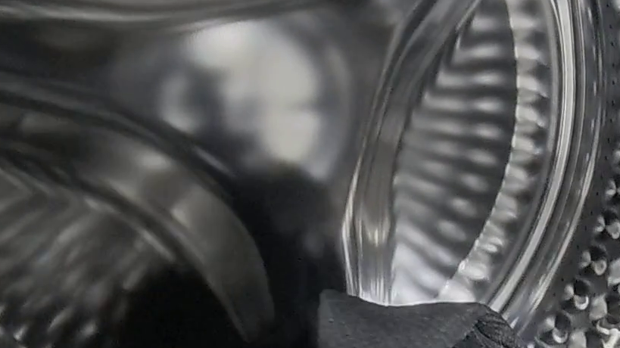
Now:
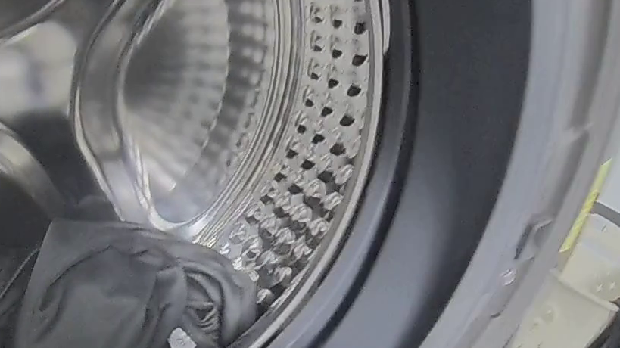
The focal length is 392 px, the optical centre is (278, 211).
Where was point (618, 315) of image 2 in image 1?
out of view
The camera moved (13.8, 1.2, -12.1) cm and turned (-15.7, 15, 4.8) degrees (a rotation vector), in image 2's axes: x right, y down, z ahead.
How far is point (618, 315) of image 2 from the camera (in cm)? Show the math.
In image 1: out of view, so can't triangulate
Estimated depth ~ 34.3 cm
